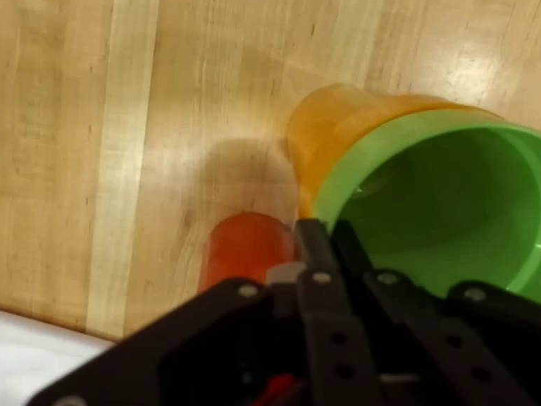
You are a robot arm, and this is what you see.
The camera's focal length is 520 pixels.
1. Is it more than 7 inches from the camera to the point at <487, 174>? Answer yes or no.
yes
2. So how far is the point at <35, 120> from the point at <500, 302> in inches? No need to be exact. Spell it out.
eleven inches
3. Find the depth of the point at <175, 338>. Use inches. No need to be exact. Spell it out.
four inches
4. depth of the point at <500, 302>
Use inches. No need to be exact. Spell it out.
five inches
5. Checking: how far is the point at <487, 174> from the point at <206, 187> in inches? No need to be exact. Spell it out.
seven inches
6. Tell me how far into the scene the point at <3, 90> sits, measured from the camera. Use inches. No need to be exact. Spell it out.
twelve inches
